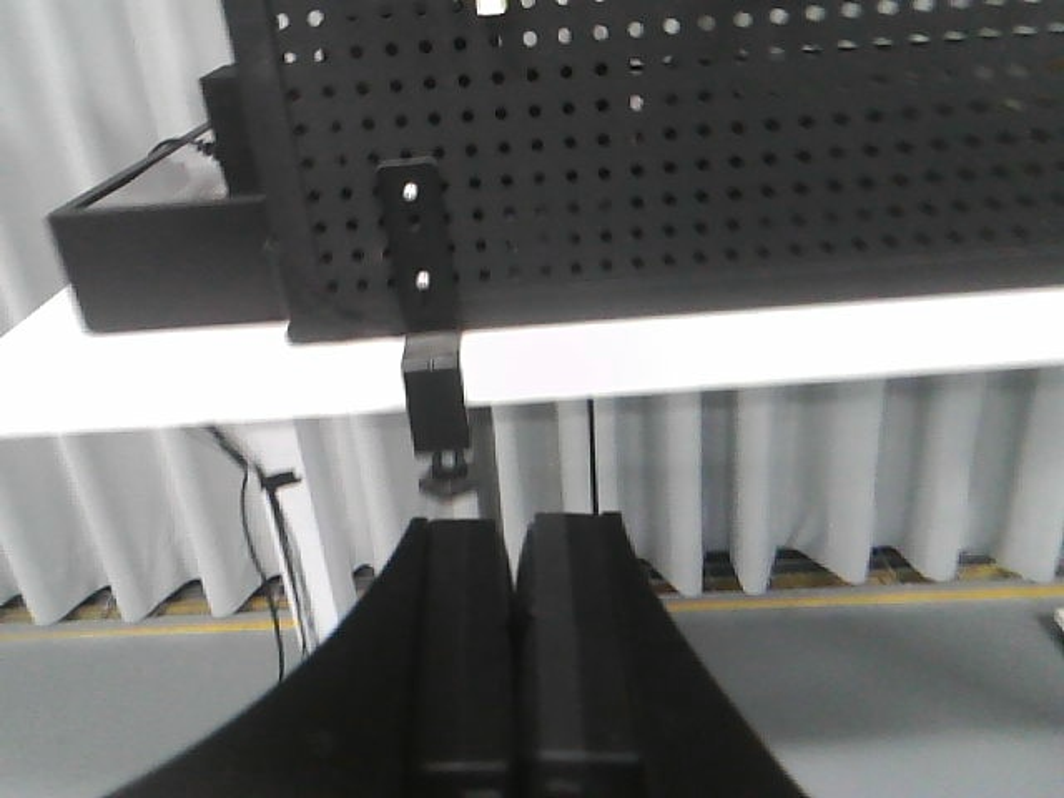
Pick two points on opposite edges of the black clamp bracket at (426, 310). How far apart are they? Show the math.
Physical span ≈ 18.2 cm
Edges: (406, 161), (451, 495)
Apparent span = √((451 - 406)² + (495 - 161)²) = 337 px
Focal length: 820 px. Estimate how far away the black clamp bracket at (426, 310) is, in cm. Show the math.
Distance from the camera = focal length · physical span / apparent span = 820 · 18.2 / 337 = 44.3 cm
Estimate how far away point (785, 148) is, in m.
0.409
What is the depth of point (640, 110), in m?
0.402
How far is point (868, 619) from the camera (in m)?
1.341
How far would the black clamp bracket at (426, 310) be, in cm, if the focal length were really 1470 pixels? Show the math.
Distance from the camera = focal length · physical span / apparent span = 1470 · 18.2 / 337 = 79.4 cm
